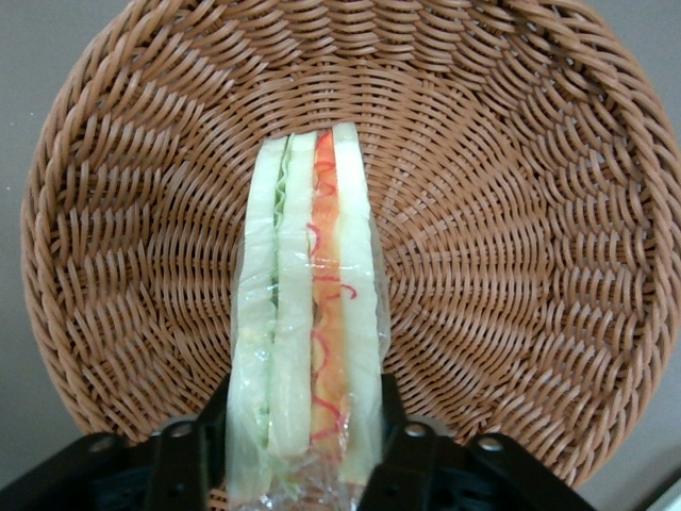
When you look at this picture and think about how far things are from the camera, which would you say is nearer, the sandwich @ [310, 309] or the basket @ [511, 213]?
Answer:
sandwich
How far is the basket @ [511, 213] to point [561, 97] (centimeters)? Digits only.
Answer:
6.0
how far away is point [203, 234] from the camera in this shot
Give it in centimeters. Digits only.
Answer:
21.9
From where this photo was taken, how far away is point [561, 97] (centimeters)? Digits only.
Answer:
17.9
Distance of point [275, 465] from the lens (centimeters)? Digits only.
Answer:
12.4
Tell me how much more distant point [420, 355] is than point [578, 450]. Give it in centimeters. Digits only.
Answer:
3.8
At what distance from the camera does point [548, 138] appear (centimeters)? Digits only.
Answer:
19.7
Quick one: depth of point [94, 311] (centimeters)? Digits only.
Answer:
20.4
